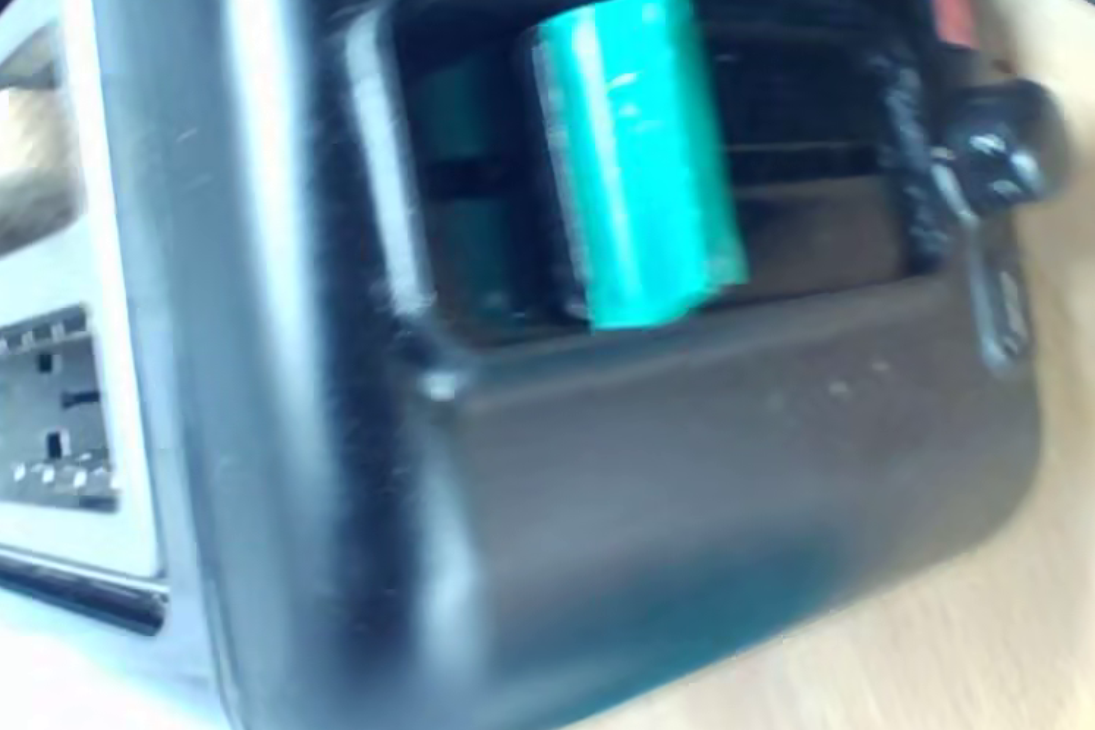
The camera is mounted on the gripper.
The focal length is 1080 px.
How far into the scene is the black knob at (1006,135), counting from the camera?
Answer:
28.4 centimetres or so.
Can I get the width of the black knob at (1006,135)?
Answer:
Probably around 3.2 centimetres.
